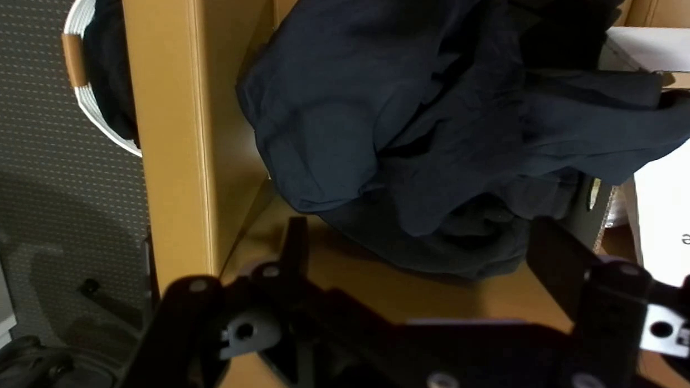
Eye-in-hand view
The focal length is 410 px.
Prompt: Which is further into the scene, the floor @ [36, 124] or the white-rimmed basket @ [76, 20]?
Response: the floor

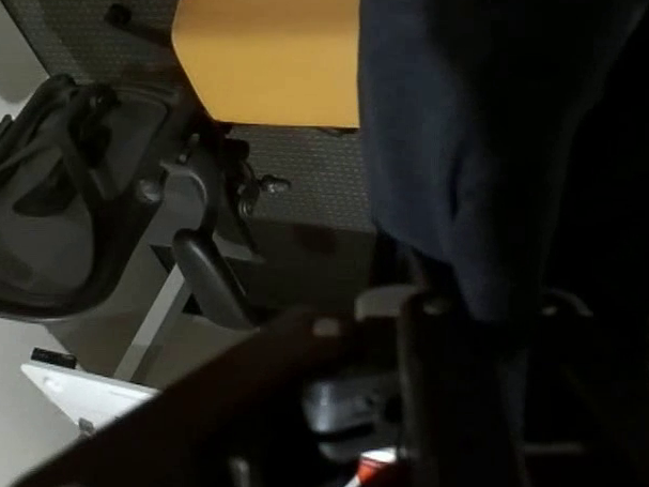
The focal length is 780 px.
Prompt: Which is further into the scene, the point at [9, 80] or the point at [149, 167]?
Response: the point at [9, 80]

